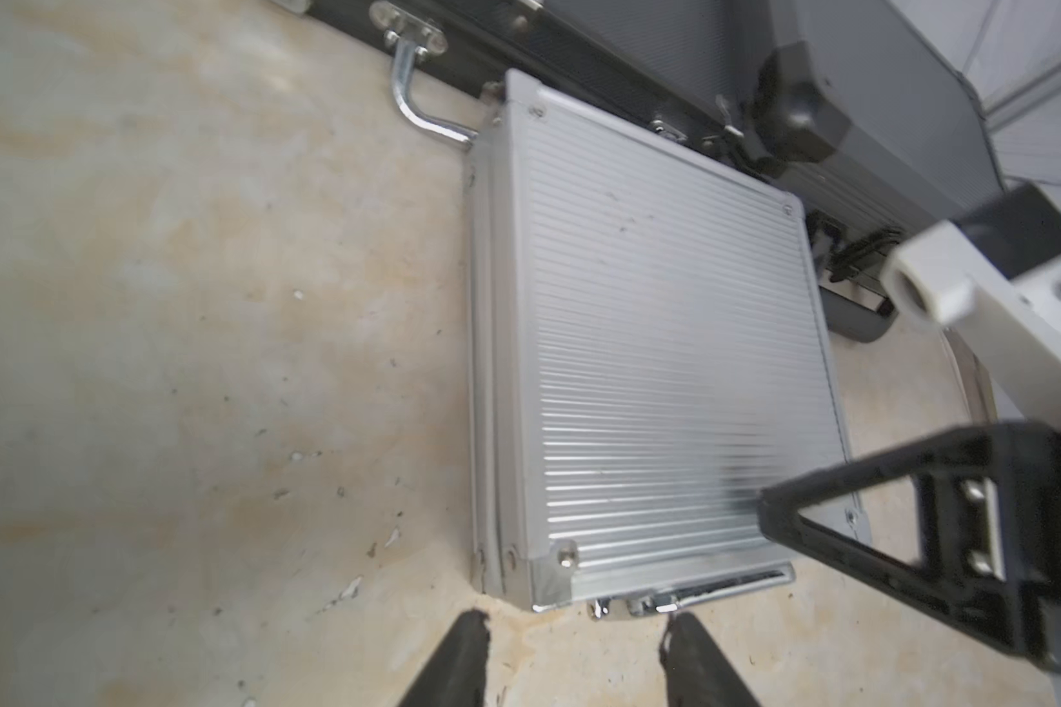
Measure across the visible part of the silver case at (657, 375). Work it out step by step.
Real size ≈ 21.4 cm
Opposite edges: (652, 133), (663, 611)
Apparent size = √((663 − 652)² + (611 − 133)²) = 478 px
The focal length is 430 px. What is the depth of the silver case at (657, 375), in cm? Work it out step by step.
Distance = focal length × real size ÷ apparent size = 430 × 21.4 ÷ 478 = 19.3 cm
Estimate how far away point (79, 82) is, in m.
0.16
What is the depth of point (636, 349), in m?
0.19
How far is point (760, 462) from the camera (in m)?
0.21
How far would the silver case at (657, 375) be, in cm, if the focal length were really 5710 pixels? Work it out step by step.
Distance = focal length × real size ÷ apparent size = 5710 × 21.4 ÷ 478 = 255.6 cm
